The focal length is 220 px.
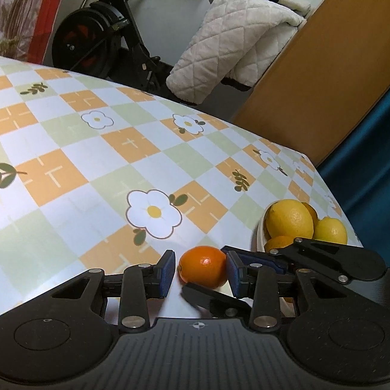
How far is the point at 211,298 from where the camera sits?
0.452 feet

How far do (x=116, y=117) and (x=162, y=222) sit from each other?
166 millimetres

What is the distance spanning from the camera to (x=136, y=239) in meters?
0.179

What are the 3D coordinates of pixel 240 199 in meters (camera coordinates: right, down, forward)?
(0.059, 0.006, 0.290)

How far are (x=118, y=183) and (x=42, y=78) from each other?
0.800ft

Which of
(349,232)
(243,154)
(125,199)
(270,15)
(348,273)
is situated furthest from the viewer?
(270,15)

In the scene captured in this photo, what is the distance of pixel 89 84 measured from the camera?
30.3 centimetres

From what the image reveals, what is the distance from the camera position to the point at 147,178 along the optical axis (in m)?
0.232

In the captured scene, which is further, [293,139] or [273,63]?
[293,139]

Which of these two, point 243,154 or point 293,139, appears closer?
point 243,154

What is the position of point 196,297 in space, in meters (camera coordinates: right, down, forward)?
(0.001, 0.072, 0.148)

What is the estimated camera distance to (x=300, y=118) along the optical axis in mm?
581

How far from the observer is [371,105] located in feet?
1.563

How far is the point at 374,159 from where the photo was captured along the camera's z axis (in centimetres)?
51.3

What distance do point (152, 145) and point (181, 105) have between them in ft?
0.560

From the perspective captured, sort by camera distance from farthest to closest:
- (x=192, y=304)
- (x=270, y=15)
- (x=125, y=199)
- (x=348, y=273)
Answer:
1. (x=270, y=15)
2. (x=125, y=199)
3. (x=192, y=304)
4. (x=348, y=273)

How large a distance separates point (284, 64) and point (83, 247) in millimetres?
622

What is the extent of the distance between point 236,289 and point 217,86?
43.03 inches

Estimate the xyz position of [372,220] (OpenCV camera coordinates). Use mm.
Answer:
(505, 67, 490)

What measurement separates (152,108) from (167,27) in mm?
1016

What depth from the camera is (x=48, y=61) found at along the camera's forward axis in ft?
2.981

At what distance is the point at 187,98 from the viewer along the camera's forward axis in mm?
741

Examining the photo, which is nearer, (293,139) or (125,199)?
(125,199)
